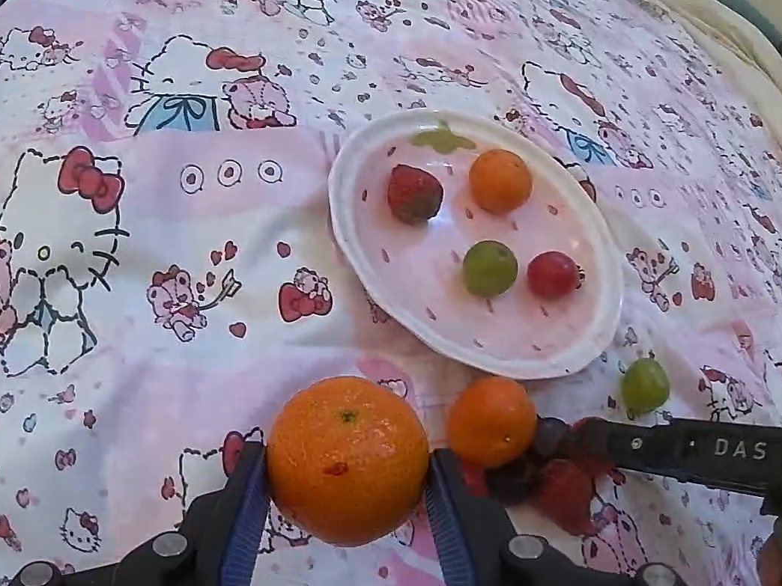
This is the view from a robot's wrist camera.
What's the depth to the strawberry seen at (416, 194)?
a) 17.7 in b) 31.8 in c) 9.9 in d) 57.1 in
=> c)
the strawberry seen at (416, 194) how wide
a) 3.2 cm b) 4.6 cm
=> a)
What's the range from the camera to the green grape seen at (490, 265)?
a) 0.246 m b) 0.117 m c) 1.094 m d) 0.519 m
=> a)
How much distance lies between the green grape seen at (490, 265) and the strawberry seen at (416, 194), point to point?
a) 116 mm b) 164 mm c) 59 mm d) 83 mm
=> c)
